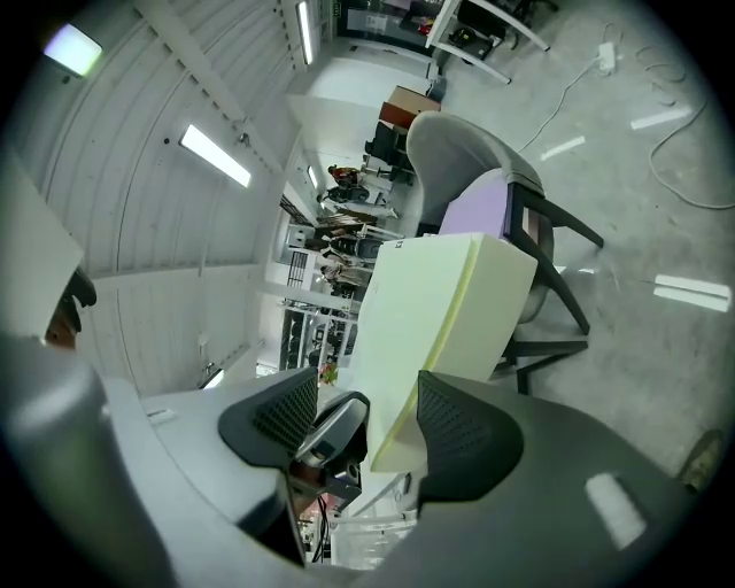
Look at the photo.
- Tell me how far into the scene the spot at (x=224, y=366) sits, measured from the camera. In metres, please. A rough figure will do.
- 2.58 metres
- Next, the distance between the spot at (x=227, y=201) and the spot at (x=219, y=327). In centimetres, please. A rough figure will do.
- 217 centimetres
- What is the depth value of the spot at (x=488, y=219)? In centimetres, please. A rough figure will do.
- 38 centimetres
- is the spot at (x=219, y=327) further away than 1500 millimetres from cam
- yes
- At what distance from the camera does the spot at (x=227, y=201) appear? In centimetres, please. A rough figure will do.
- 208 centimetres
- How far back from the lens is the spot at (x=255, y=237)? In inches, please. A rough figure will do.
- 127 inches
